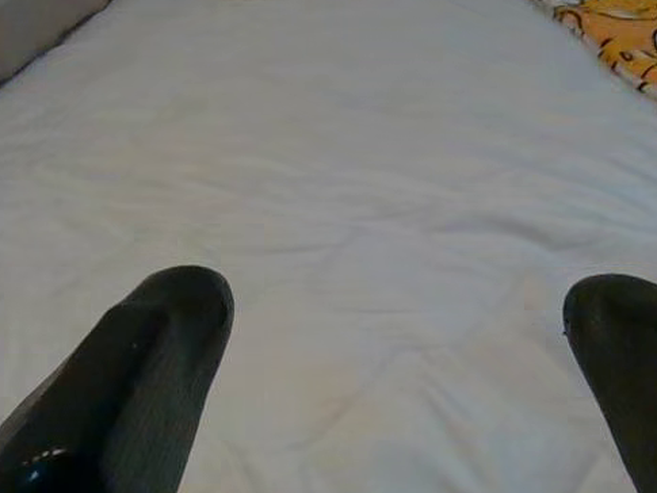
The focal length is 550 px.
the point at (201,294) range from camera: 4 inches
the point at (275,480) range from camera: 11 inches
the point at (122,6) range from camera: 41 inches
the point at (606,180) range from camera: 18 inches
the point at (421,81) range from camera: 26 inches
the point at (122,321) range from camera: 3 inches
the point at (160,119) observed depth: 25 inches
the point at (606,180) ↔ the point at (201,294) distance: 18 inches
